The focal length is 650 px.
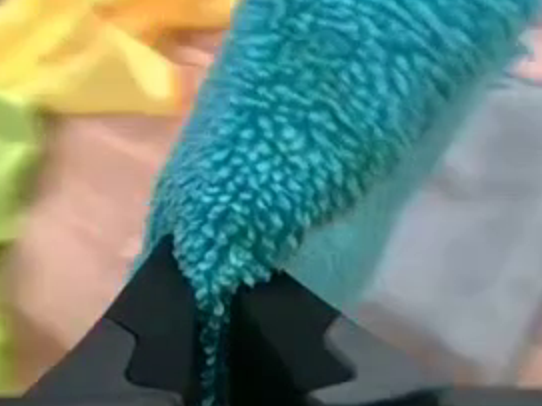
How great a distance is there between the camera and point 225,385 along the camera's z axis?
0.09 m

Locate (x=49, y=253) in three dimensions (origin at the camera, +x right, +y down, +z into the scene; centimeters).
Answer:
(-16.0, 3.7, 45.0)

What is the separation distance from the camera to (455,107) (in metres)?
0.11

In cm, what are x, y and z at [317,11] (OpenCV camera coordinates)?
(0.7, -3.0, 10.2)

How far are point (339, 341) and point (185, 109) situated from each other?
387 millimetres

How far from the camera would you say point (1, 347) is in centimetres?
43.0

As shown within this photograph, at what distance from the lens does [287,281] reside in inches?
3.46

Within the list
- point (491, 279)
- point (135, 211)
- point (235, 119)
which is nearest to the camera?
point (235, 119)

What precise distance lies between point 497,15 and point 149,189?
0.35 meters

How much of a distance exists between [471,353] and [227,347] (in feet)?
0.92

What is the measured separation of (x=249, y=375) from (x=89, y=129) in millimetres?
420

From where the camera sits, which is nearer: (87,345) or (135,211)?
(87,345)

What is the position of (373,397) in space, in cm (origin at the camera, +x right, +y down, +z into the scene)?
(0.8, 1.7, 6.1)

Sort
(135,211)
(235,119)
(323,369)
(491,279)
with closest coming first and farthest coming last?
(323,369) → (235,119) → (491,279) → (135,211)

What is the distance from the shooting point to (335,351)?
0.07 metres

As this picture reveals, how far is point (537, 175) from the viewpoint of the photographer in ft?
1.18

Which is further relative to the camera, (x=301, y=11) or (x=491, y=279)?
(x=491, y=279)

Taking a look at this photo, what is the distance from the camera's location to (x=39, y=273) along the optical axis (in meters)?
0.45

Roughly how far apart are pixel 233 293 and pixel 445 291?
28.8cm

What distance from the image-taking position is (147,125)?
17.83 inches

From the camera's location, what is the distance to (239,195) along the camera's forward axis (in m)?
0.10

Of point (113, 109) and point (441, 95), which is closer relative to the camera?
point (441, 95)
